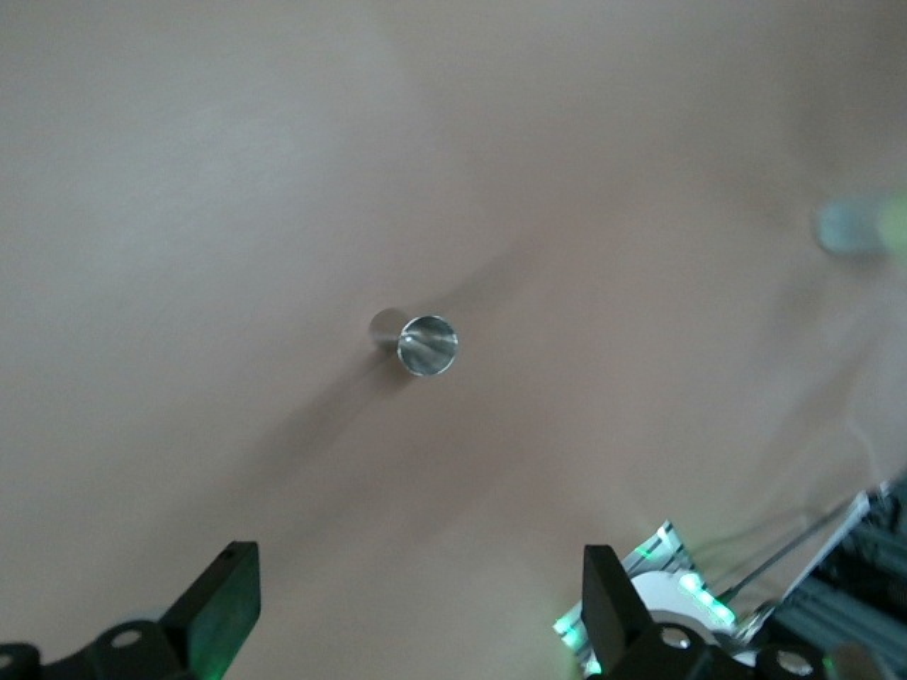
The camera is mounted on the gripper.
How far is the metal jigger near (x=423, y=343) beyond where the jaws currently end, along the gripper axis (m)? It's 0.263 m.
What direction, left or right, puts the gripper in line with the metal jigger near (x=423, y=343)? I'm going with left.
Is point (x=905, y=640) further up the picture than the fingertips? No.
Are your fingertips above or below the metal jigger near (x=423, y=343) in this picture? The fingertips appear below the metal jigger near (x=423, y=343) in the picture.
